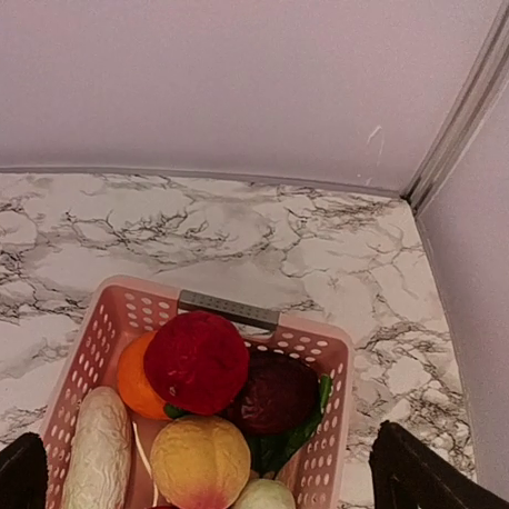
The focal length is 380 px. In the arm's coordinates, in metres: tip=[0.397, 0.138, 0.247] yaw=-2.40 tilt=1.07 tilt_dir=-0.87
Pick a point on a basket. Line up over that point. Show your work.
Basket: pixel (129, 306)
Where the gripper would land: (189, 484)
Error right in the image: about -0.050 m
Error up in the image: about 0.146 m
Image right, in the arm's axes = (cos(yaw), sin(yaw)) = (cos(-2.40), sin(-2.40)) = (-0.737, -0.675)
Image up, in the arm's axes = (-sin(yaw), cos(yaw)) = (0.675, -0.737)
Move = error right * image right + error up * image up = -0.050 * (-0.737, -0.675) + 0.146 * (0.675, -0.737) = (0.135, -0.074) m
Goal = tip + move = (0.397, 0.138) + (0.135, -0.074) = (0.532, 0.064) m
Length of the move = sqrt(0.135^2 + (-0.074)^2) = 0.154 m
Already lined up (within 0.02 m)? 0.154 >= 0.02, so no
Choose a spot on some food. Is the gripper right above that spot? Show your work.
Food: pixel (99, 467)
Where the gripper would land: (189, 484)
Error right in the image: about -0.066 m
Error up in the image: about 0.011 m
Image right, in the arm's axes = (cos(yaw), sin(yaw)) = (cos(-2.40), sin(-2.40)) = (-0.737, -0.675)
Image up, in the arm's axes = (-sin(yaw), cos(yaw)) = (0.675, -0.737)
Move = error right * image right + error up * image up = -0.066 * (-0.737, -0.675) + 0.011 * (0.675, -0.737) = (0.056, 0.036) m
Goal = tip + move = (0.397, 0.138) + (0.056, 0.036) = (0.453, 0.174) m
Length of the move = sqrt(0.056^2 + 0.036^2) = 0.067 m
Lined up (within 0.02 m)? 0.067 >= 0.02, so no
